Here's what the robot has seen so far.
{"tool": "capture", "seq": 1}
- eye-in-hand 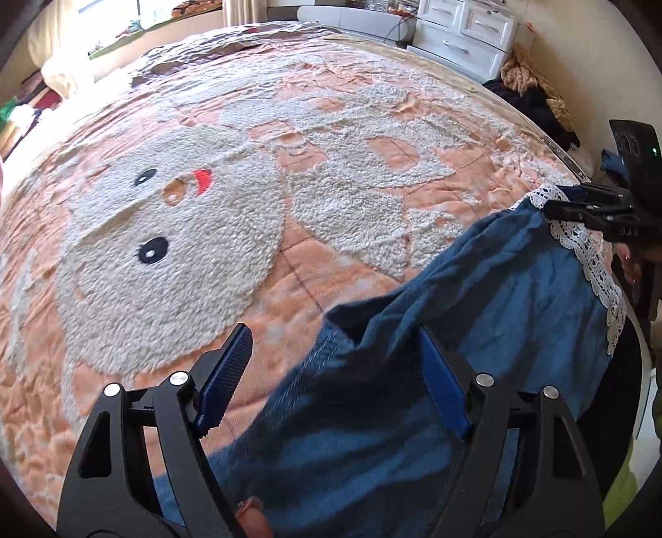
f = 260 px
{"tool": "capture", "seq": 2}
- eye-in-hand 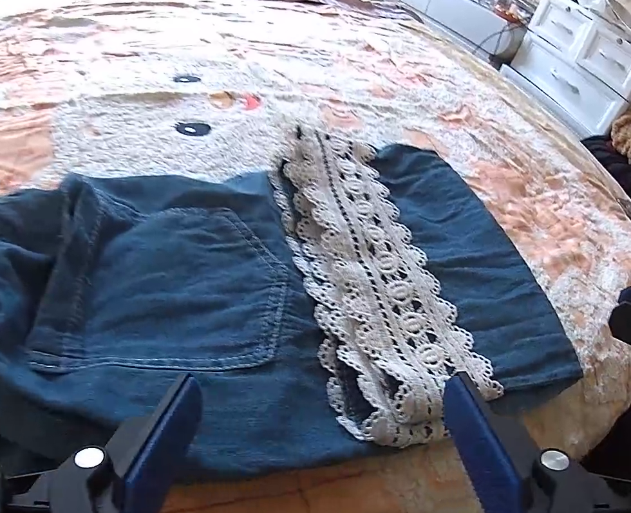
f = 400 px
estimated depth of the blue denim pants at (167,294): 6.6 in
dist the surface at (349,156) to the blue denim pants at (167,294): 6.3 in
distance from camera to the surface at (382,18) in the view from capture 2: 33.1 in
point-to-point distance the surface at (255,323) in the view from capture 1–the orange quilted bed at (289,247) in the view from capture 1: 2.2 in
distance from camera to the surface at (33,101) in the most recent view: 11.6 in
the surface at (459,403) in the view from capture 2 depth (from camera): 3.9 in
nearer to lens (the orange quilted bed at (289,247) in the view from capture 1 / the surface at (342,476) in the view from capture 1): the surface at (342,476) in the view from capture 1
